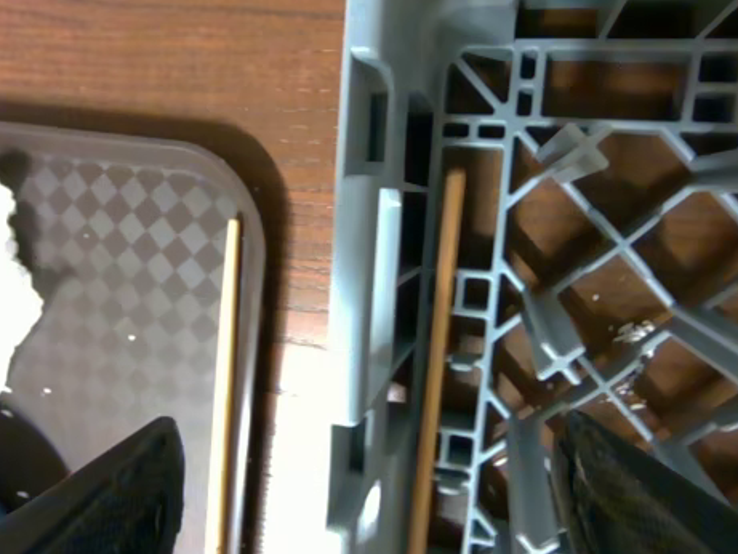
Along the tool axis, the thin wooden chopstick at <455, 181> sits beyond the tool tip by 12.9 centimetres.
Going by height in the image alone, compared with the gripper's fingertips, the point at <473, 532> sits lower.
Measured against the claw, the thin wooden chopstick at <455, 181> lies right.
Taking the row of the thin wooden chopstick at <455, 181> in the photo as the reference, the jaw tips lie below it.
